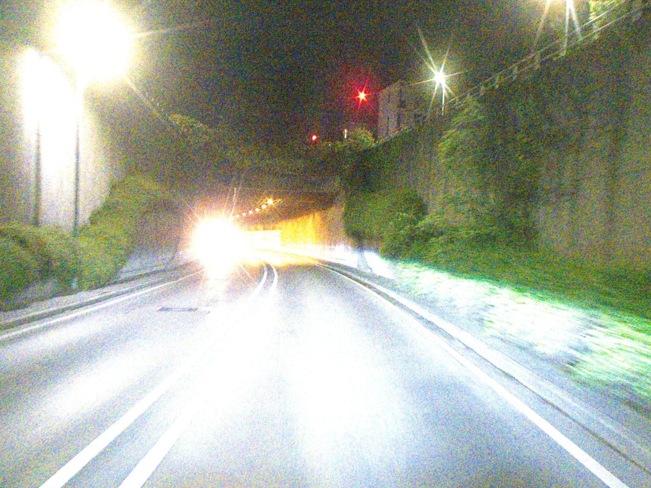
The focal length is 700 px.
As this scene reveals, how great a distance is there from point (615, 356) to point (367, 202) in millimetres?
27784

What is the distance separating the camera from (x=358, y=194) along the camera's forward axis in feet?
127

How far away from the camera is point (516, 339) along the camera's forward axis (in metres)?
9.96

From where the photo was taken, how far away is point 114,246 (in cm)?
2144

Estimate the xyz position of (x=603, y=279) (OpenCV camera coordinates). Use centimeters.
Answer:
(311, 38, 773)

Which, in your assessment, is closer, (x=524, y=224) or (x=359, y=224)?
(x=524, y=224)

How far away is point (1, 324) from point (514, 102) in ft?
36.4

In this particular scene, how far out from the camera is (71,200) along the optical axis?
2093cm

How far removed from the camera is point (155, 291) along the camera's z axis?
19.5 meters

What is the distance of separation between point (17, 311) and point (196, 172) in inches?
1142

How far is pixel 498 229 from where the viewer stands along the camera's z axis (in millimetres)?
14090

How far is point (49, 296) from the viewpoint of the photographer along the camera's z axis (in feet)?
51.1

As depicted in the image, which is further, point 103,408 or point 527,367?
point 527,367

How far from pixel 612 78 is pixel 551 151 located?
103 inches

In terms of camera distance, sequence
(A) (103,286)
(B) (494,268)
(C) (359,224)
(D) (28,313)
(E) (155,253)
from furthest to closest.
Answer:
(C) (359,224) > (E) (155,253) > (A) (103,286) > (D) (28,313) > (B) (494,268)

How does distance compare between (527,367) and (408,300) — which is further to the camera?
(408,300)

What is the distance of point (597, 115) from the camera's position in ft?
36.0

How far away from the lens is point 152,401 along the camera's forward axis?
253 inches

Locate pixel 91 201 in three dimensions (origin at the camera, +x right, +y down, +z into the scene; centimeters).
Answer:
(-751, -131, 2286)

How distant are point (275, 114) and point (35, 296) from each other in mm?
39076

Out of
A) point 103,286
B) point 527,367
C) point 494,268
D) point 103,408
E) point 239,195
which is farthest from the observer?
point 239,195

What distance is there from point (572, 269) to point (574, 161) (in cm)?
346

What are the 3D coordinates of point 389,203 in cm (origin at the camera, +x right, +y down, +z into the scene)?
(240, -146, 2631)
